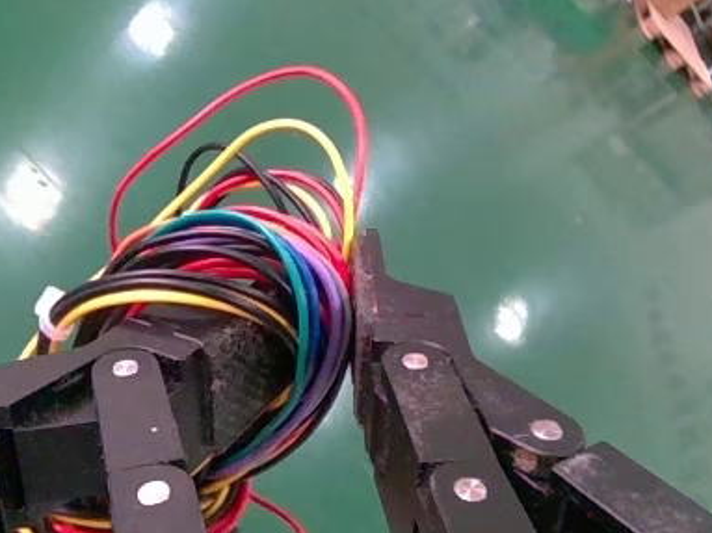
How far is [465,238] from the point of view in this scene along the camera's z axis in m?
2.644

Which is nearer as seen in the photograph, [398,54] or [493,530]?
[493,530]

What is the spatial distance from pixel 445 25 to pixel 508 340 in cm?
138.5

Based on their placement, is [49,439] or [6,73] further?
[6,73]

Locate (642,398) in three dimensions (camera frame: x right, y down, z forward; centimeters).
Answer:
(100.9, 46.7, 299.6)

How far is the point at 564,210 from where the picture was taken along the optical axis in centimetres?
323.7

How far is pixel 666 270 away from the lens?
3.666 m

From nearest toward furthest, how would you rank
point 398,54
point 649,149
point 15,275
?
point 15,275 < point 398,54 < point 649,149

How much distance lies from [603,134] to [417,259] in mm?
1860

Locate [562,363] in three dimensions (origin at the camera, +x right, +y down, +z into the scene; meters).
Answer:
(0.667, 0.314, 2.733)

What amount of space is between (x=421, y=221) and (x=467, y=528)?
7.970 feet

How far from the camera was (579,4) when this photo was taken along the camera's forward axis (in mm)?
4502

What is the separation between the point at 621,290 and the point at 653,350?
252mm

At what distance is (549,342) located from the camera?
2.738 meters

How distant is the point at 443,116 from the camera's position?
289.1 centimetres

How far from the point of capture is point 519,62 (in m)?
3.612

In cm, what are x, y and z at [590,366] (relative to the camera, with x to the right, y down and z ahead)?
(78.8, 34.0, 284.9)

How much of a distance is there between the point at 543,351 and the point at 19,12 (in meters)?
1.866

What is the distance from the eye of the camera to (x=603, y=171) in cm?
368.3

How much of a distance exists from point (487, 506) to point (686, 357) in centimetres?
356.3

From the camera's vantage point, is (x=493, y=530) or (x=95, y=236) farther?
(x=95, y=236)

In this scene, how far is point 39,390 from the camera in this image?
4.41 inches

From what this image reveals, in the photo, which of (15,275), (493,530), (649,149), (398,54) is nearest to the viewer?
(493,530)
